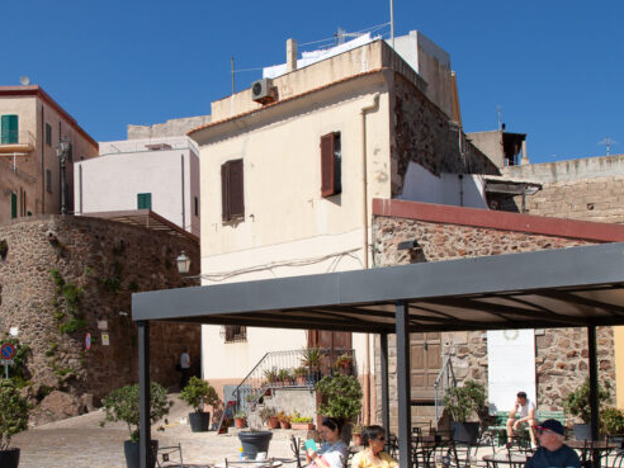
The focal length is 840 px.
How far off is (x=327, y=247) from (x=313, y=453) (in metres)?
9.90

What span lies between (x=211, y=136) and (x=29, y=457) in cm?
976

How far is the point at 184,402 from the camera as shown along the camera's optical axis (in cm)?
2368

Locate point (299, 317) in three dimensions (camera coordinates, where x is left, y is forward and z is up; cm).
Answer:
(14, 910, -91)

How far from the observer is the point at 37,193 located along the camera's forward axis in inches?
1654

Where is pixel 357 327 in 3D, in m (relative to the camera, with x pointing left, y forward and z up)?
(-0.56, 10.63, -1.18)

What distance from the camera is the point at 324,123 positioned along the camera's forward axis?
19.5 meters

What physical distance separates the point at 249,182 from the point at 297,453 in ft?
42.5

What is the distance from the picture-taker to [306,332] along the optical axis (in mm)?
19198

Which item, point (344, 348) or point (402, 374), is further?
point (344, 348)

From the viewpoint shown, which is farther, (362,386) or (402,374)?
(362,386)

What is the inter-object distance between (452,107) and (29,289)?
50.4 ft

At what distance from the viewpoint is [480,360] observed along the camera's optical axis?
16.1 meters

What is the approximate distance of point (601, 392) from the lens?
1465cm

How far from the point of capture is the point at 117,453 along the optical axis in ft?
51.7

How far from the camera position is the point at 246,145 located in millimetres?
21221

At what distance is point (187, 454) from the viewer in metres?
14.8

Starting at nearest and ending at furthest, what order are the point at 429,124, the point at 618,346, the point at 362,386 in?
the point at 618,346 < the point at 362,386 < the point at 429,124

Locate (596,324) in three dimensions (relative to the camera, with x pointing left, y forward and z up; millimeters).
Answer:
(-3249, 9843, -1033)

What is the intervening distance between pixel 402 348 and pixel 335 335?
12.4 m

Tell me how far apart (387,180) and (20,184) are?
87.5 feet

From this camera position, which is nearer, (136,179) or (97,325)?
(97,325)

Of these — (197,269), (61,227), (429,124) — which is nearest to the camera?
(429,124)
